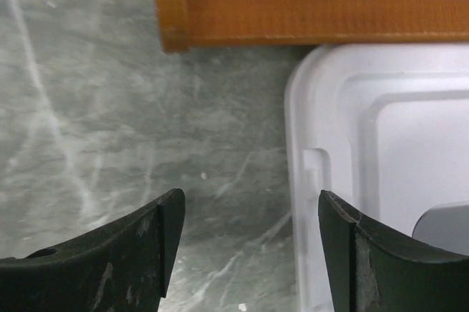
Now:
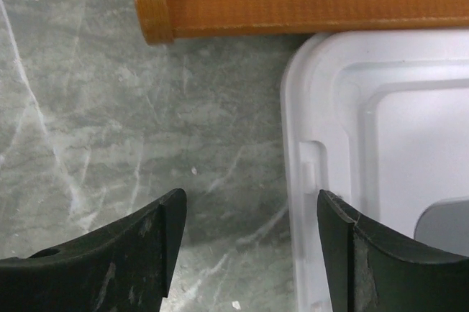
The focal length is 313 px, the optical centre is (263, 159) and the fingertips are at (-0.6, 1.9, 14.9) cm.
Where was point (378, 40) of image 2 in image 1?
[379, 53]
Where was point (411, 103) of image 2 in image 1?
[409, 112]
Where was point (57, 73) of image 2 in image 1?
[70, 78]
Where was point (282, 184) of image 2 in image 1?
[287, 189]
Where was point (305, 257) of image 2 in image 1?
[308, 261]
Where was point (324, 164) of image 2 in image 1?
[327, 170]
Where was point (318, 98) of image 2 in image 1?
[322, 106]
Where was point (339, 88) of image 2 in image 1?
[342, 98]
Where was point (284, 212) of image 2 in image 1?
[289, 216]
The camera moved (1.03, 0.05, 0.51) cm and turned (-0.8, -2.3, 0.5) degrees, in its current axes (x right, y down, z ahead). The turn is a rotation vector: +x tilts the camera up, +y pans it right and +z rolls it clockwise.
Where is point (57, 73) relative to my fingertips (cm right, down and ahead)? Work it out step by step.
Same point in image 1: (70, 78)
Lens distortion: small
Without the rotation = (70, 78) rotated by (0.8, 2.3, -0.5) degrees = (86, 77)
Parallax in x = 86 - 57 = 29 px
Pixels from centre = 86 - 263 = -177 px
Depth = (focal length × move right - pixels from centre × move ahead) / parallax = (313 × 1.03 - (-177) × 0.51) / 29 = (322.39 - (-90.27)) / 29 = 412.66 / 29 = 14.2 cm
Right of the camera ≈ -9.5 cm
Down from the camera ≈ -4.0 cm
Offset = (right, down, depth) - fingertips = (-9.5, -4.0, 14.2) - (-0.6, 1.9, 14.9) = (-8.9, -5.9, -0.7) cm
Between the fingers? no
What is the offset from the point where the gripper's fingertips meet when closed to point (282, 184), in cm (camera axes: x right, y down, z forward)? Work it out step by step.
Same point in image 1: (287, 189)
Lens distortion: small
Without the rotation = (287, 189) rotated by (0.8, 2.3, -0.5) degrees = (300, 184)
Parallax in x = 300 - 282 = 18 px
Pixels from centre = 300 - 263 = 37 px
Depth = (focal length × move right - pixels from centre × move ahead) / parallax = (313 × 1.03 - 37 × 0.51) / 18 = (322.39 - 18.87) / 18 = 303.52 / 18 = 16.9 cm
Right of the camera = (x - centre x) × depth / focal length = (282 - 263) × 16.9 / 313 = 1.0 cm
Down from the camera = (y - centre y) × depth / focal length = (184 - 159) × 16.9 / 313 = 1.3 cm
Offset = (right, down, depth) - fingertips = (1.0, 1.3, 16.9) - (-0.6, 1.9, 14.9) = (1.6, -0.6, 2.0) cm
Between the fingers? no
